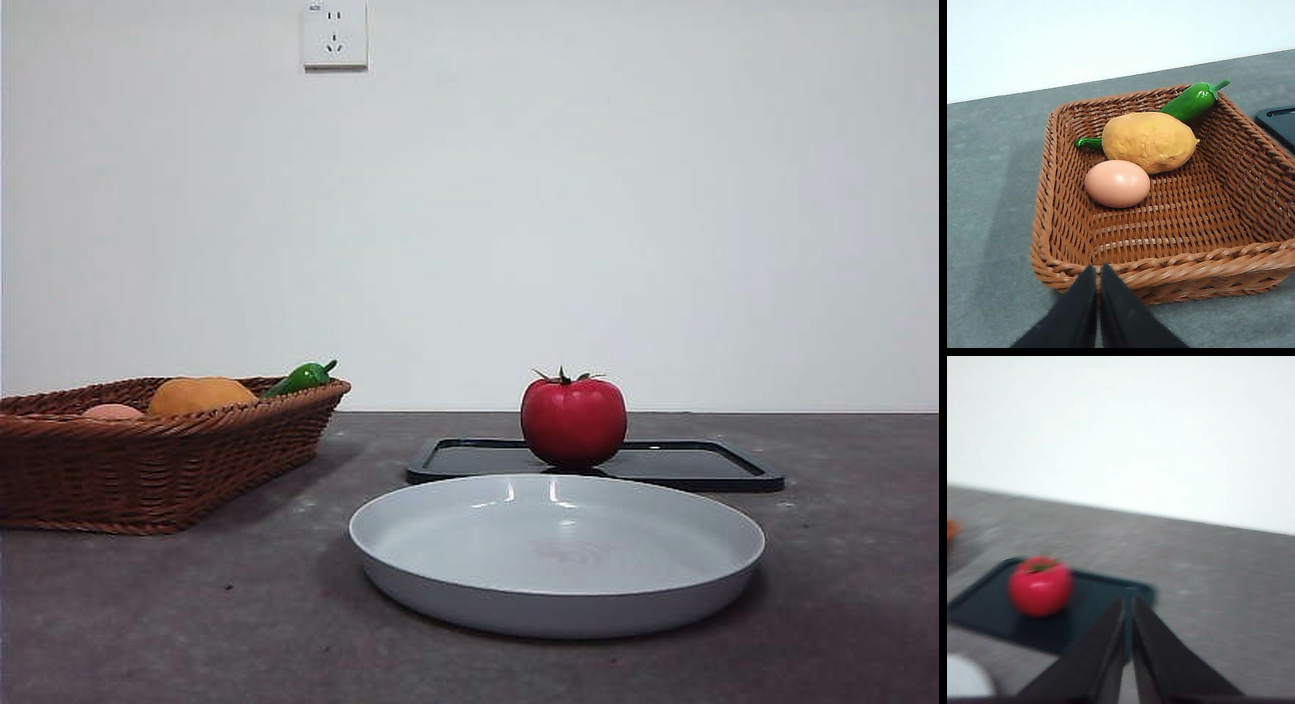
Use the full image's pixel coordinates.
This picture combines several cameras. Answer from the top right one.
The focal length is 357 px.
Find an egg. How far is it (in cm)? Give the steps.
Location: (1116, 183)
Edges: (1084, 184), (1149, 184)
Apparent span = 1149 - 1084 = 65 px
Physical span ≈ 5.8 cm
Depth = focal length × physical span / apparent span = 357 × 5.8 / 65 = 31.9 cm
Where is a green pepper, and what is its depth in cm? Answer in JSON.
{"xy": [1187, 101], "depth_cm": 38.3}
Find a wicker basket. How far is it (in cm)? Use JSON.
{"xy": [1179, 271], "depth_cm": 19.4}
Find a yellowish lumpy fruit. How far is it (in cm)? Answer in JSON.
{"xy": [1148, 141], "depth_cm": 33.4}
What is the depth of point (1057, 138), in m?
0.359
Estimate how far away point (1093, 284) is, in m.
0.106
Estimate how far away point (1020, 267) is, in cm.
29.6
